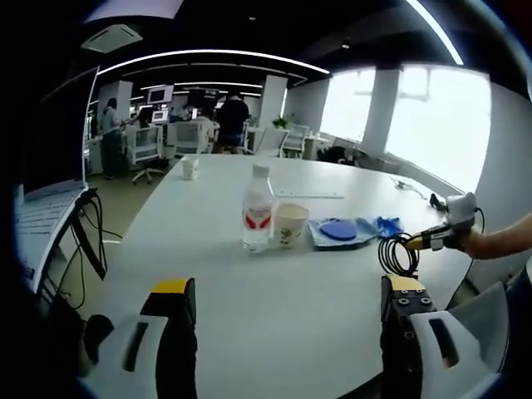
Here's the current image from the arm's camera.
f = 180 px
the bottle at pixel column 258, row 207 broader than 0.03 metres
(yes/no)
Yes.

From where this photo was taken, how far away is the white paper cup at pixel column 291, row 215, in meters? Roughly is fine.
Approx. 0.36 metres.

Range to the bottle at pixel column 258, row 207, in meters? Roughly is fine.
Approx. 0.30 metres.

